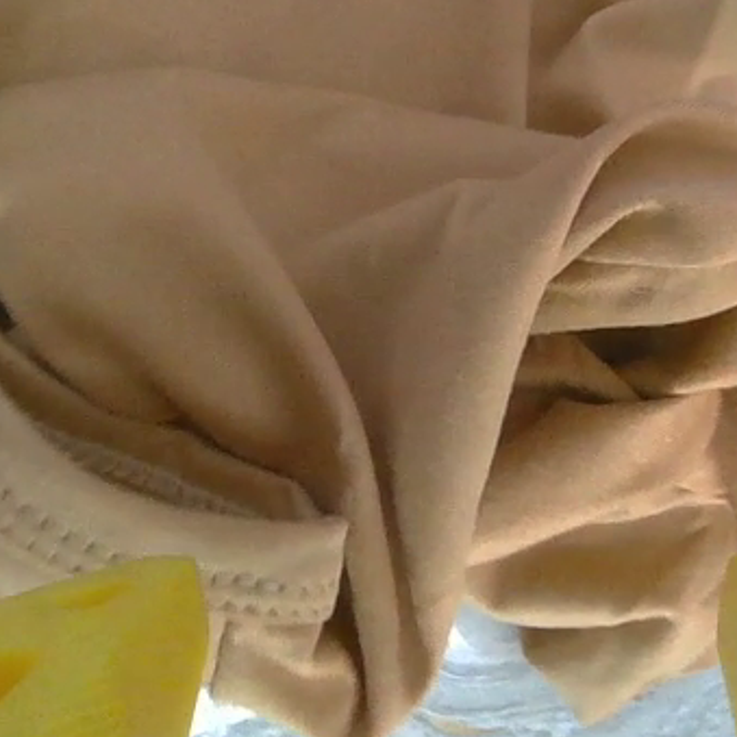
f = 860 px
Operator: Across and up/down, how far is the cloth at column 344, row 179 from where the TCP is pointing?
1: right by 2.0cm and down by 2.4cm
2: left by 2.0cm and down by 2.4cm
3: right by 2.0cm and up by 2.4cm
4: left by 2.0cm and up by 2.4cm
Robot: 4
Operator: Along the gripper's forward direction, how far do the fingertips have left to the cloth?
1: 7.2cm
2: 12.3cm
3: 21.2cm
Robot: 1
